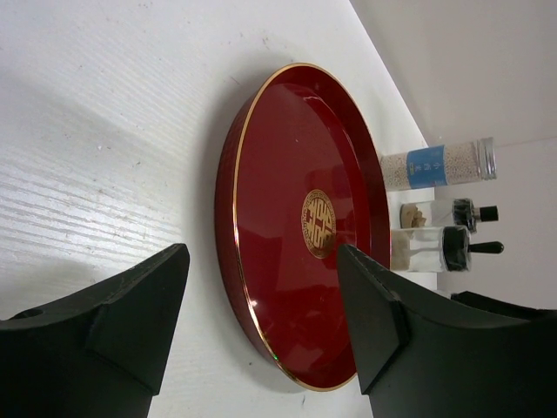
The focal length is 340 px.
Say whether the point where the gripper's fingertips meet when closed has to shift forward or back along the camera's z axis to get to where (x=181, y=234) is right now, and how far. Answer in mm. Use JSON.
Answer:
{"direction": "forward", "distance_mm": 60}

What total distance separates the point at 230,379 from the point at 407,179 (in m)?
0.389

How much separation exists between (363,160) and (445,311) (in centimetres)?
38.5

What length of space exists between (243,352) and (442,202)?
45.0cm

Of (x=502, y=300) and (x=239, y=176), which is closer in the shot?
(x=239, y=176)

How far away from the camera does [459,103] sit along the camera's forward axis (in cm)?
70.3

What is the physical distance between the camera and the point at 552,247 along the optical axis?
0.707 m

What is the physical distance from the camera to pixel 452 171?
46.3 cm

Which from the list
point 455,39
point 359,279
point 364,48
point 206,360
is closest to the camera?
point 359,279

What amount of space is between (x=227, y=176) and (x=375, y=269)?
0.451 ft

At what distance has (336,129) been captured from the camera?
397 mm

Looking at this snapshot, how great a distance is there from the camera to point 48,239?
0.151 metres

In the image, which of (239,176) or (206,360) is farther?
(239,176)

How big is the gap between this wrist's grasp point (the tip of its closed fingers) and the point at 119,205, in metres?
0.084

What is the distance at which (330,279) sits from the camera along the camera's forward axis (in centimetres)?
35.3

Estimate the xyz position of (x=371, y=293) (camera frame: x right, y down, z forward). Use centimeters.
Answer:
(2.9, 2.3, 9.8)

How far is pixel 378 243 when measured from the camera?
444 millimetres

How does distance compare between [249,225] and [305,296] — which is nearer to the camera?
[249,225]

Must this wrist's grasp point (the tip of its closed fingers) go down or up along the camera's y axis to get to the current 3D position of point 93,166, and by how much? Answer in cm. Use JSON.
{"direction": "up", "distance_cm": 4.0}

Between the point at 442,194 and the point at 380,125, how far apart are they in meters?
0.432

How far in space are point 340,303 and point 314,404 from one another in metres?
0.102

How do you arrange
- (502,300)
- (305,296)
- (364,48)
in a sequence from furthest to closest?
(502,300) > (364,48) > (305,296)

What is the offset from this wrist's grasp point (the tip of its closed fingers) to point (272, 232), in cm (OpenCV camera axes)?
(0.5, -0.2, 13.1)

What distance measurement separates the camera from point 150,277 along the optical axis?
0.104m

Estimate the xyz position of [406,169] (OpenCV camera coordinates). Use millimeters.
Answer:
(198, -65, 497)

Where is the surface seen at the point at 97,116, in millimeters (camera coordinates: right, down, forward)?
(-90, -50, 173)

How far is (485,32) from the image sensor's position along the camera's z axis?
0.535m
